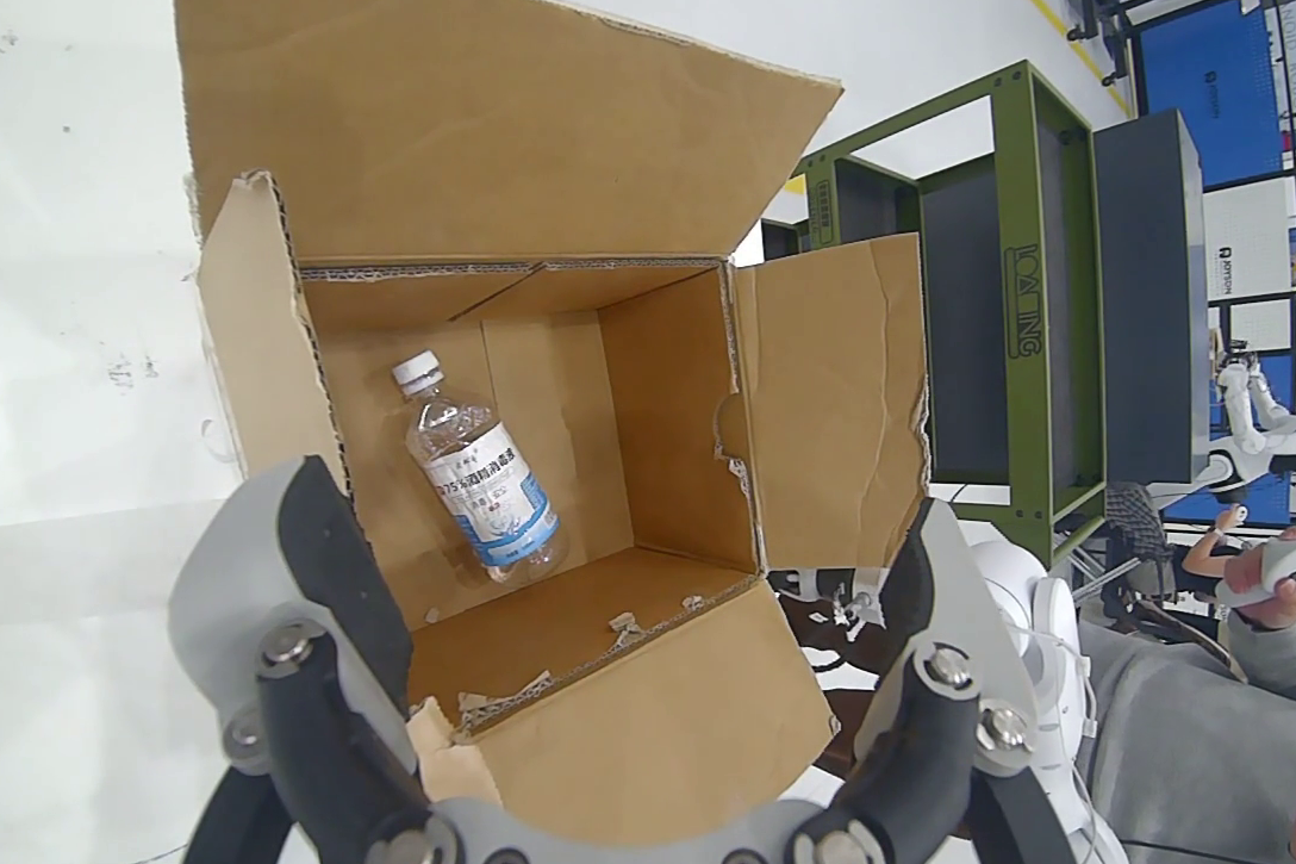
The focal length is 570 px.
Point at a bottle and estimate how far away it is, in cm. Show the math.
Pixel: (478, 496)
Edges: (407, 360), (532, 558)
Span in the image = √((532 - 407)² + (558 - 360)²) = 234 px
True span ≈ 14.2 cm
Depth = focal length · true span / span in the image = 570 · 14.2 / 234 = 34.6 cm
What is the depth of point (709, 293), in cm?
40.8
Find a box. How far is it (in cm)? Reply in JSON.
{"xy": [463, 116], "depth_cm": 21.0}
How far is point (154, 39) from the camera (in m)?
0.32
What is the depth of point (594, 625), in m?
0.39
